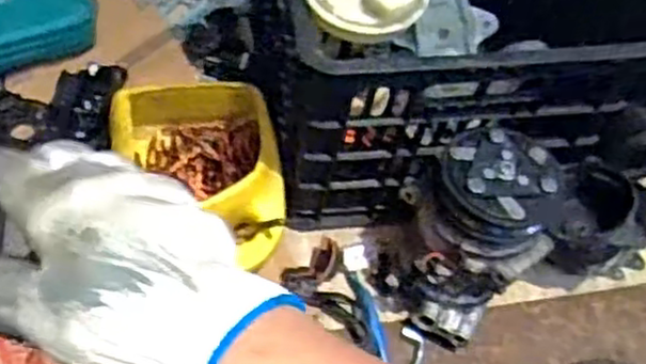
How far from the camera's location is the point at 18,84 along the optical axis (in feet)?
3.222

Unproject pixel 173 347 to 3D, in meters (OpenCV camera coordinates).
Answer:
(-0.056, 0.062, 0.286)

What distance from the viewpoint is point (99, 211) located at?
30.8cm

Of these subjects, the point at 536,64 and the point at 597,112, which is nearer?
the point at 536,64

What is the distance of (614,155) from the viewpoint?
0.923m

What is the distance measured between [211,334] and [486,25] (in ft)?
2.305

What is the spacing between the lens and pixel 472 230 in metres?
0.758

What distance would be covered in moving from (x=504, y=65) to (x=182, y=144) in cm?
39.0

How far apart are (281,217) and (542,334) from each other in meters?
0.326

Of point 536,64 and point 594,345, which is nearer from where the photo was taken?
point 536,64

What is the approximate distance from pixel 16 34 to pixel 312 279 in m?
0.478

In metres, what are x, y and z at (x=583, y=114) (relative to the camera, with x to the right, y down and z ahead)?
(0.263, -0.065, 0.870)

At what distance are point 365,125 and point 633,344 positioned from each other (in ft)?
1.331

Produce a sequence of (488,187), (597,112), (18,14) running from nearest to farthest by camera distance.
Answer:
(488,187) < (597,112) < (18,14)

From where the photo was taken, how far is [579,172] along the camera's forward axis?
0.911 meters

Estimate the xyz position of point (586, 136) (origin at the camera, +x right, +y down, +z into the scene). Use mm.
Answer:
(266, -43, 866)

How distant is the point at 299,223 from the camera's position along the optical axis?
0.937 meters

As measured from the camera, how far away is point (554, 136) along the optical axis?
886 millimetres

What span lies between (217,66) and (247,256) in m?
0.299

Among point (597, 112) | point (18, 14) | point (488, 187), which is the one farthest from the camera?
point (18, 14)

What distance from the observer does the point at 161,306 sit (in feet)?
0.942

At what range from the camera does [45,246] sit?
30.1cm

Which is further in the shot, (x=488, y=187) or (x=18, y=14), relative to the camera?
(x=18, y=14)
